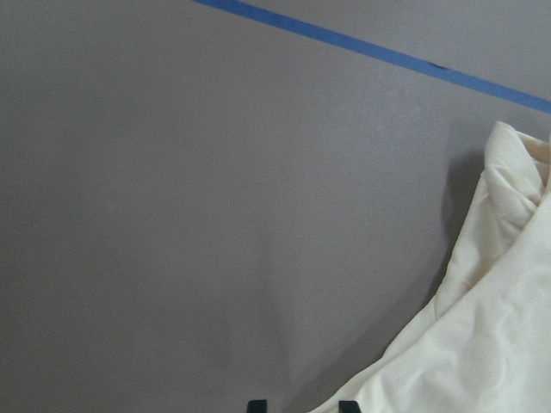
- Depth check: which is nearer the camera, the point at (470, 153) or the point at (158, 251)? Reply in plain English.
- The point at (158, 251) is the nearer one.
- How far off is the point at (171, 301) from whoever took this picture? A rough figure will do. Reply in plain English.
- 189 millimetres or so.
- Tell me whether the point at (214, 365) is closer to the camera than the point at (417, 272).
- yep
- For this image, determine the depth of the point at (21, 101). A rough figure will do. Reply in plain English.
- Its depth is about 202 millimetres.
- Find the distance between the point at (16, 297) and the camera. A rough figure will do. Reply in plain English.
- Roughly 177 millimetres.
